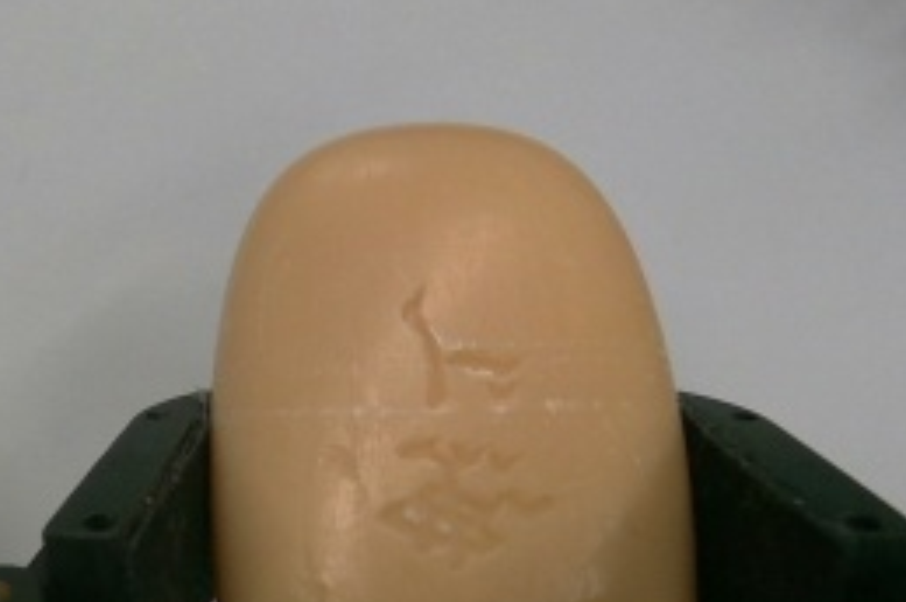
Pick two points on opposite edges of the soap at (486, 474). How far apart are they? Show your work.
Actual size ≈ 5.2 cm
Edge pixels: (215, 474), (687, 474)
Size in pixels = 687 - 215 = 472 px
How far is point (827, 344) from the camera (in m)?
0.20
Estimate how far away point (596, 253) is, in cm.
8.6
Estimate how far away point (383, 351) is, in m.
0.08
